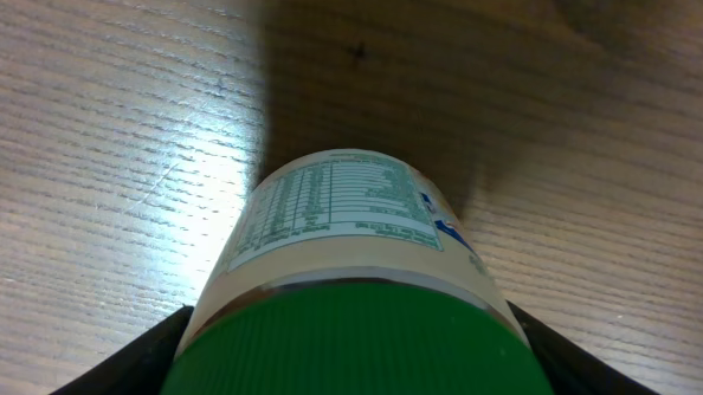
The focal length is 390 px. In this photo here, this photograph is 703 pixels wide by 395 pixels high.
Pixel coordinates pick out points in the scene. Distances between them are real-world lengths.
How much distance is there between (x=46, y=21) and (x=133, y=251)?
69mm

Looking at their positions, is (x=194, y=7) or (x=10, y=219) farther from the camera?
(x=10, y=219)

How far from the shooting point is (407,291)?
5.7cm

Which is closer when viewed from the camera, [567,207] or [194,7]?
[194,7]

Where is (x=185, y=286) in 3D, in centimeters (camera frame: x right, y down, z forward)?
(-5.7, 3.1, 12.9)

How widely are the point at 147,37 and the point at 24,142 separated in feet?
0.164

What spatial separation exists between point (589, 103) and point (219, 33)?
10.1cm

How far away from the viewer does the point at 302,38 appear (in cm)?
9.7

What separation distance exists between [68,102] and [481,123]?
114mm

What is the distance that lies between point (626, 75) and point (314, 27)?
0.274 ft

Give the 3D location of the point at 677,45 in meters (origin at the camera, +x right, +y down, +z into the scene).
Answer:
(0.084, -0.039, 0.101)

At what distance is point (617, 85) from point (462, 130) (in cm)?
4.2

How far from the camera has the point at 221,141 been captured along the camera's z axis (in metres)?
0.108

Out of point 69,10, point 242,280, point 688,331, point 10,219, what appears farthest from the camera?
point 688,331

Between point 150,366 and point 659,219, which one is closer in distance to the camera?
point 150,366

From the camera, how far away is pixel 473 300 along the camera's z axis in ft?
0.201

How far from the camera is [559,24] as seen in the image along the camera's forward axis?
3.85 inches

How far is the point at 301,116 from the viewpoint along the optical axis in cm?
10.6

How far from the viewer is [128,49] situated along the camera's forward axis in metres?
0.096

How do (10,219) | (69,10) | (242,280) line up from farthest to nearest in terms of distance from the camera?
(10,219) > (69,10) > (242,280)

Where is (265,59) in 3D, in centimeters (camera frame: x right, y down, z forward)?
(-2.2, -3.6, 9.9)

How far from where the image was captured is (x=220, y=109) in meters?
0.104

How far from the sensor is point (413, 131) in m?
0.109
